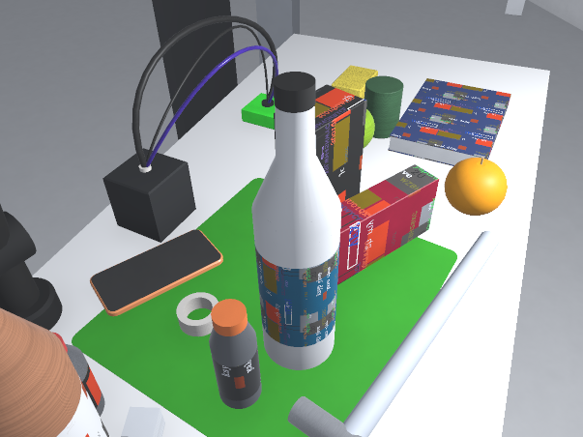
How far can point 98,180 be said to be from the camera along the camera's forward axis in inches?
84.17

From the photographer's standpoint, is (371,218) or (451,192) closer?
(371,218)

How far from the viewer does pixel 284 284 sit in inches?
17.76

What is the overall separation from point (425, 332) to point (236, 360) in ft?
0.67

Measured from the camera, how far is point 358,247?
602 mm

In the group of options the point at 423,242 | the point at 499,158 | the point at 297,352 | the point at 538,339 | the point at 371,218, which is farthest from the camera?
the point at 538,339

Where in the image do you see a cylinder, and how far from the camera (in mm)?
(384, 103), 819 mm

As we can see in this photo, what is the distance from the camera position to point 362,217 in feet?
1.92

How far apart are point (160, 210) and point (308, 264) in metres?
0.29

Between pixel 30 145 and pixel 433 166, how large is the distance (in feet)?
6.90

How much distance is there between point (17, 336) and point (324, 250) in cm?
23.1

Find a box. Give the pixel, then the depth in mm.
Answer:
[385, 218], 606 mm

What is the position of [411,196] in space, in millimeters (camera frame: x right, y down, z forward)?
(142, -26, 616)

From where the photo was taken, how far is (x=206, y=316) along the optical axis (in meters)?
0.59

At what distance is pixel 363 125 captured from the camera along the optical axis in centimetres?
63.2

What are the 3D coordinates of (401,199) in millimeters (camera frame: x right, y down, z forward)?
(128, -22, 607)

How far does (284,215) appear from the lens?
1.339 feet

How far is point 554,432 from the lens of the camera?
51.17 inches

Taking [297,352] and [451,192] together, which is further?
[451,192]
